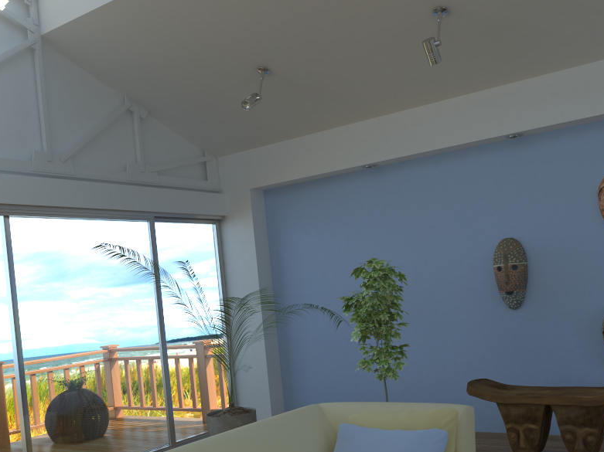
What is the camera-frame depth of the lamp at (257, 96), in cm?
500.7
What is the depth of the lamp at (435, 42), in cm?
422.8
